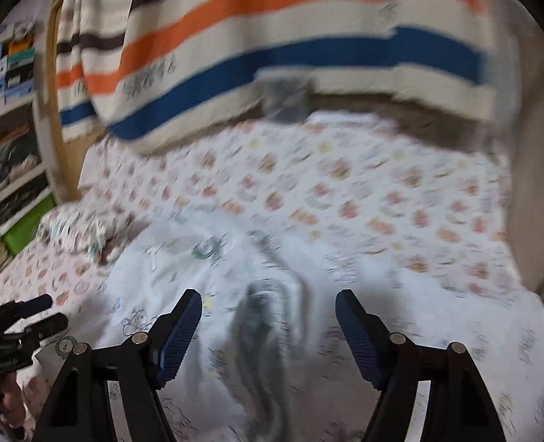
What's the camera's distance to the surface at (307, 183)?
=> Around 16 in.
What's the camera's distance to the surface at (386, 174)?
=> Around 14 in.
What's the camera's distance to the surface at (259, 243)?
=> Around 11 in.
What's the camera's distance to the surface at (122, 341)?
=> Around 7 in.
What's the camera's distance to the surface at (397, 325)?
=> Around 8 in.
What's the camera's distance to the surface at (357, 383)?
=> Around 6 in.
